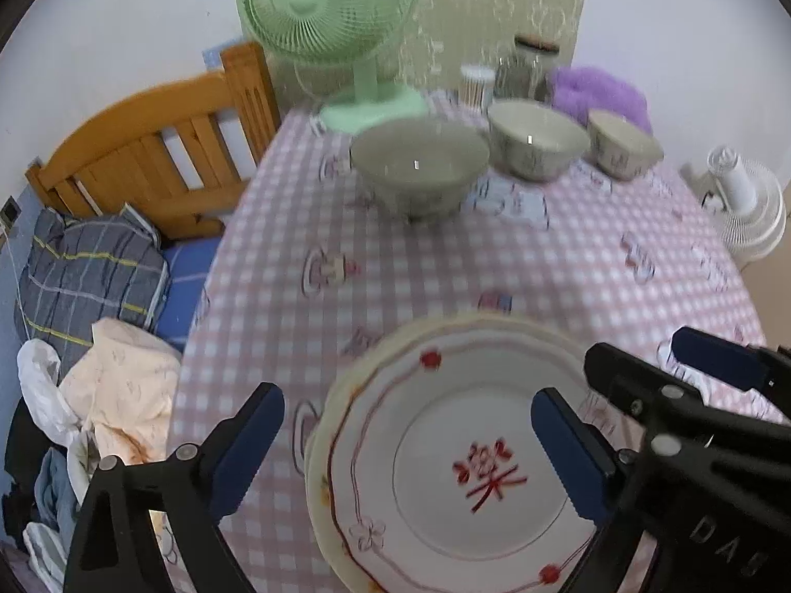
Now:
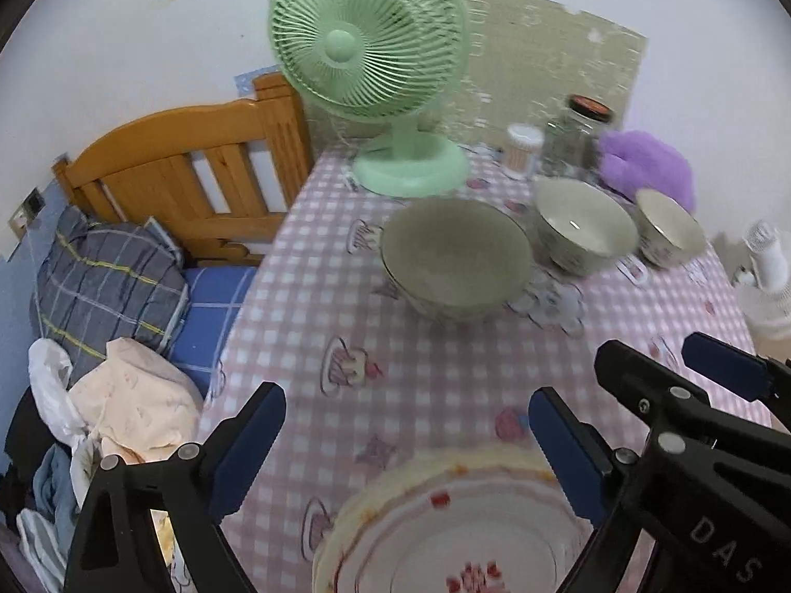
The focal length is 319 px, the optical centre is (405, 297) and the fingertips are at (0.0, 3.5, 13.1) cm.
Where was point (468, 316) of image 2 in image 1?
[439, 202]
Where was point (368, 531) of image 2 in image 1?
[357, 403]
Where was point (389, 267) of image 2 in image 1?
[361, 169]
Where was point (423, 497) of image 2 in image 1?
[412, 357]
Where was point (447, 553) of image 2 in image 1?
[448, 432]
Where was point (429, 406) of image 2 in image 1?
[409, 294]
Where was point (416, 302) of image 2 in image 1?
[389, 197]
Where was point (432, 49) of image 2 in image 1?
out of view
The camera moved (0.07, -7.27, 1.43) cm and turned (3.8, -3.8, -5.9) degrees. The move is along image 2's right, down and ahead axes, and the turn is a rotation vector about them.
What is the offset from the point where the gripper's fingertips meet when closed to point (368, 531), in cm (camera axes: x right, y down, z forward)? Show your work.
Same point in image 1: (357, 403)
Lens distortion: too large to triangulate
Estimated depth: about 15.2 cm
Right of the camera: about -2.2 cm
Down from the camera: about 13.9 cm
Offset = (right, down, depth) - fingertips = (-2.2, 13.9, 15.2) - (0.0, 3.5, 13.1) = (-2.2, 10.4, 2.1) cm
Is that point where the fingertips would close? no
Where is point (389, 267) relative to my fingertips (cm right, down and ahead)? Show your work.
Same point in image 1: (361, 169)
Lens distortion: too large to triangulate
Estimated depth: about 24.5 cm
Right of the camera = (x - centre x) * depth / focal length = (389 - 405) * 24.5 / 319 = -1.2 cm
Down from the camera = (y - centre y) * depth / focal length = (267 - 297) * 24.5 / 319 = -2.3 cm
Offset = (right, down, depth) - fingertips = (-1.2, -2.3, 24.5) - (0.0, 3.5, 13.1) = (-1.2, -5.8, 11.4) cm
Is that point where the fingertips would close? no
